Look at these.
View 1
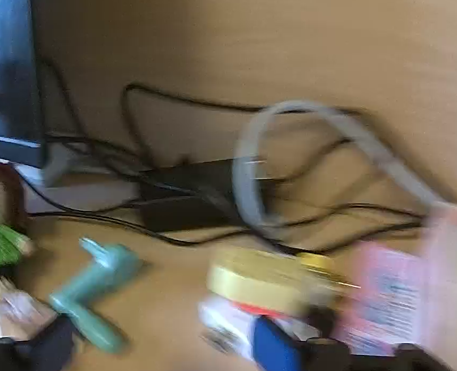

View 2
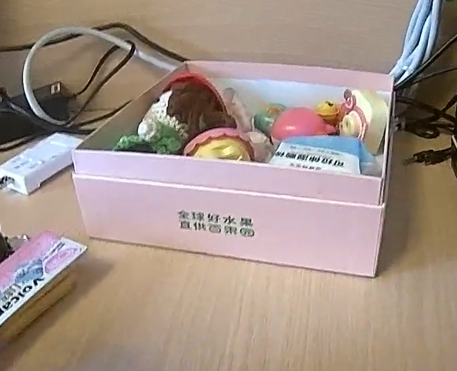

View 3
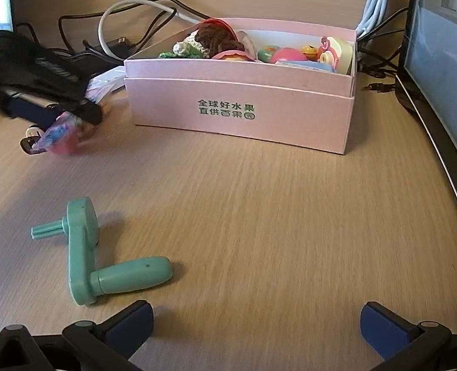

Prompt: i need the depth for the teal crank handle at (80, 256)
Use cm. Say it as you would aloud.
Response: sixteen centimetres

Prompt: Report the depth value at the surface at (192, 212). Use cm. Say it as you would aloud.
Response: twenty-two centimetres

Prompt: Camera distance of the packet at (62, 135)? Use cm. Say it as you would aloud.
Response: twenty-six centimetres

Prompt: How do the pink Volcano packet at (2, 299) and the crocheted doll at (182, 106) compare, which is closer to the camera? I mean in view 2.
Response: the pink Volcano packet

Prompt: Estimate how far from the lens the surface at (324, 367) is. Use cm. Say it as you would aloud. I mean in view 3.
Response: thirteen centimetres

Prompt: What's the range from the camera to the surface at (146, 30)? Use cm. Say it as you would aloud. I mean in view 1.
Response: thirty-five centimetres

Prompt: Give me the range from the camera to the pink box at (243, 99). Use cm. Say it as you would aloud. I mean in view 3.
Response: twenty-five centimetres

